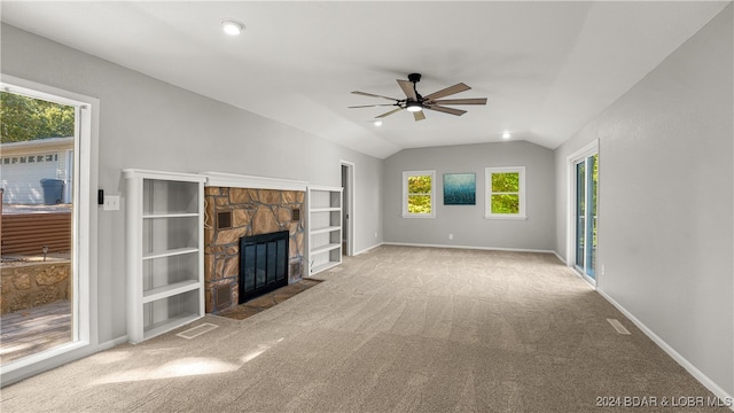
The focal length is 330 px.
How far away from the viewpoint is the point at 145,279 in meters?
3.31

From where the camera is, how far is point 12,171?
98.6 inches

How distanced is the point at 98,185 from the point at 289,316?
2.17 metres

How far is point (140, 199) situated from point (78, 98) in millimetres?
914

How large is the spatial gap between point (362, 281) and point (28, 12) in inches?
175

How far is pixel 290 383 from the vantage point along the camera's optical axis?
7.59 feet

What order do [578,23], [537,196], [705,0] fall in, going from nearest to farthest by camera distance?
[705,0], [578,23], [537,196]

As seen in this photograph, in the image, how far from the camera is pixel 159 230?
3.43m

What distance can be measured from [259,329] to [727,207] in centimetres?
373

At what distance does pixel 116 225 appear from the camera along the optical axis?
116 inches

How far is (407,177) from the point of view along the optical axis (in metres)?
9.05

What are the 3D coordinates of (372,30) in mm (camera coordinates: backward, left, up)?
(-2615, -41, 1387)

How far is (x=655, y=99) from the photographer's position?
2939 millimetres

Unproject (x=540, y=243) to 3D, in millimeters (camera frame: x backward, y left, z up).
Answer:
(-7863, -4116, -883)

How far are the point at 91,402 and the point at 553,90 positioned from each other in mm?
5243

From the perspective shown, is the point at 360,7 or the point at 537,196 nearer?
the point at 360,7

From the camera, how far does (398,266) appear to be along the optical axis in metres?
6.32

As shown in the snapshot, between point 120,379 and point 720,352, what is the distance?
13.2 feet

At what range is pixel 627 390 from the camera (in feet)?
7.27

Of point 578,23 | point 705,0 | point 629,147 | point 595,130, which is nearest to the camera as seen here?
point 705,0

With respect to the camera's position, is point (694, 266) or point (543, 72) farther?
point (543, 72)

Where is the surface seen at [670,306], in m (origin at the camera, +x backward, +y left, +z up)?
(-2.71, -2.47, -0.82)

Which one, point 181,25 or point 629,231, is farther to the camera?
point 629,231
